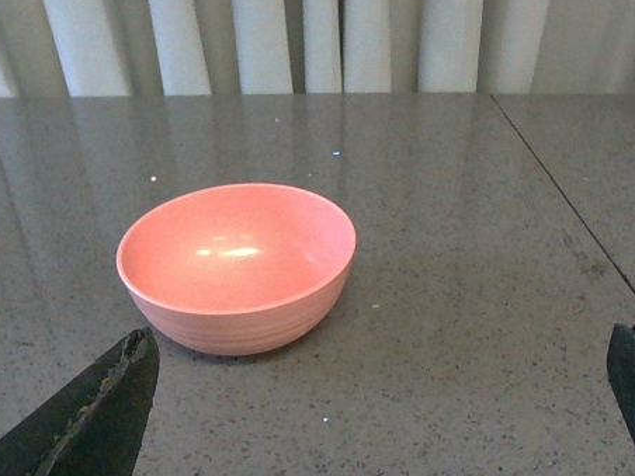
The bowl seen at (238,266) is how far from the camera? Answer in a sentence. It's roughly 39.2 cm from the lens.
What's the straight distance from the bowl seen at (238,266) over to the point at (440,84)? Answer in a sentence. They're about 44.0 cm apart.
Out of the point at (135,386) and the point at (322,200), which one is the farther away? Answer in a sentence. The point at (322,200) is further away.
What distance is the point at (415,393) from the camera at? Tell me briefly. Looks like 29.8 cm.
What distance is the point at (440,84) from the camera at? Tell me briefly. Roughly 71.0 cm.
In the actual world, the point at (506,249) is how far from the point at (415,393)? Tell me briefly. Roughly 15.8 cm in a straight line.
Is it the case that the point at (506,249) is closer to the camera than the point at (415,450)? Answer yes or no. no
